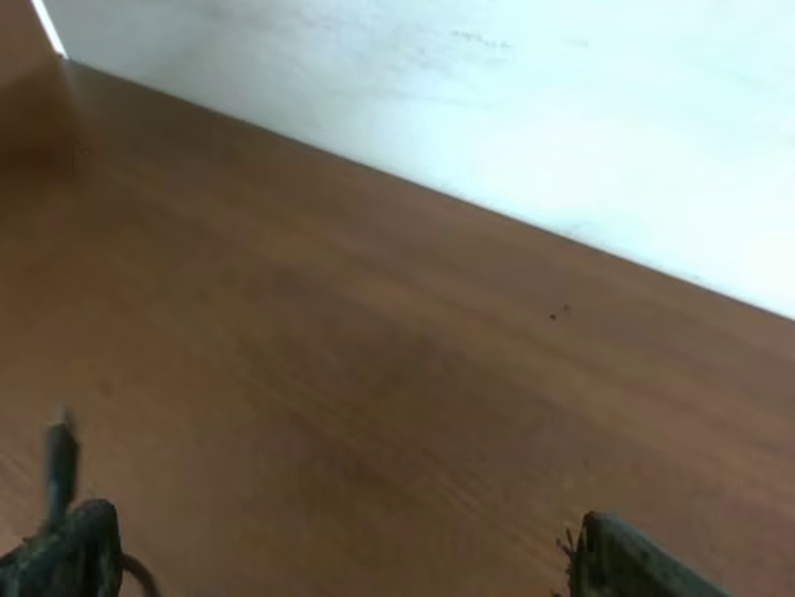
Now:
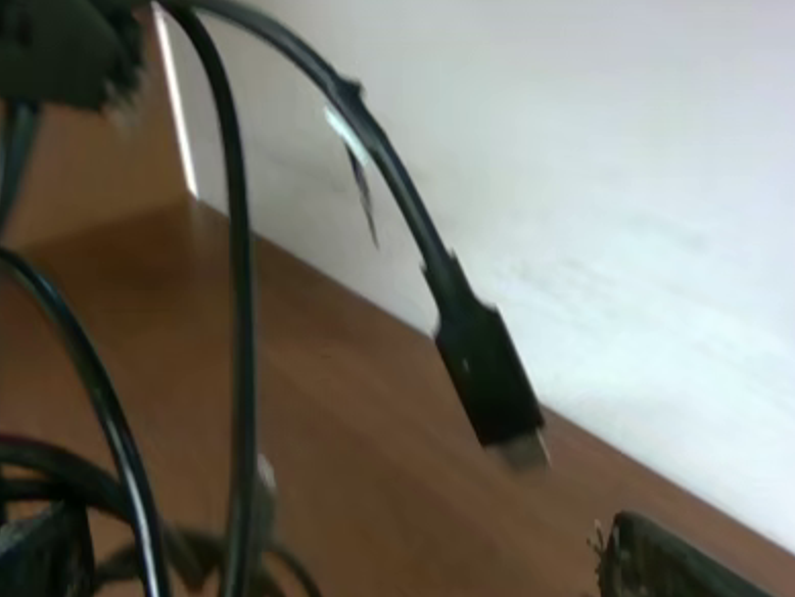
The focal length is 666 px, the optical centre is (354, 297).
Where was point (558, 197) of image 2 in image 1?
out of view
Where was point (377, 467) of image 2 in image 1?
[303, 290]
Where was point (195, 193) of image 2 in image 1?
[62, 52]
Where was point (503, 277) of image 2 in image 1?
[401, 70]
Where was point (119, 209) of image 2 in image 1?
out of view
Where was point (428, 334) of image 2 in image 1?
[335, 151]
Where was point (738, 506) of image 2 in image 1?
[661, 256]
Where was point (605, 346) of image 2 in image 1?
[515, 121]
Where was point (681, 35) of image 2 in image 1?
out of view
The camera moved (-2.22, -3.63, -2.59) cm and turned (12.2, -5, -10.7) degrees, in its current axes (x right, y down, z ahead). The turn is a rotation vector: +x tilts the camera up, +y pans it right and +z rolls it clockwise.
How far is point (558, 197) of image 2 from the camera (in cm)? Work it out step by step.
Match in image 1: out of view, so can't triangulate
Estimated depth: about 51.6 cm
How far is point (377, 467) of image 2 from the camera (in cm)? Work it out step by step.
Match in image 1: (303, 290)
Lens distortion: small
Without the rotation = (303, 290) rotated by (-12.2, 5, 10.7) degrees = (349, 429)
Shift in y = 429 - 467 = -38 px
Pixels from centre = 429 - 297 = 132 px
Depth = (focal length * move down - pixels from centre * move ahead) / shift = (666 * (-3.63) - 132 * (-2.59)) / (-38) = (-2417.58 - (-341.88)) / (-38) = -2075.7 / (-38) = 54.6 cm
